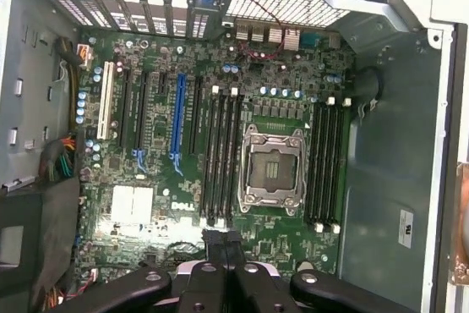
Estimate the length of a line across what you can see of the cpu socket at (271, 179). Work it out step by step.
Actual span ≈ 8.2 cm
Opposite edges: (270, 205), (274, 134)
Apparent span = √((274 − 270)² + (205 − 134)²) = 71 px
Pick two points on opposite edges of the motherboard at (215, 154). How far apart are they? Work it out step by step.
Actual span ≈ 30.8 cm
Opposite edges: (83, 153), (345, 155)
Apparent span = √((345 − 83)² + (155 − 153)²) = 262 px
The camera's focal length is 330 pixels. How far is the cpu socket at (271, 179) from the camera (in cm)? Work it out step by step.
Distance = focal length × actual span / apparent span = 330 × 8.2 / 71 = 38.1 cm
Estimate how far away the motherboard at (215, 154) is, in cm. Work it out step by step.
Distance = focal length × actual span / apparent span = 330 × 30.8 / 262 = 38.8 cm
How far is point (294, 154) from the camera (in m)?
0.389
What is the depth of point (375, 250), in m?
0.331
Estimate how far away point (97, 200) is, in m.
0.377
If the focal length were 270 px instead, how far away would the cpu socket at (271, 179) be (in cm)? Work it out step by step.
Distance = focal length × actual span / apparent span = 270 × 8.2 / 71 = 31.2 cm
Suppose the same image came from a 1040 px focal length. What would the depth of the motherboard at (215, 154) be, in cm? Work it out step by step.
Distance = focal length × actual span / apparent span = 1040 × 30.8 / 262 = 122.3 cm
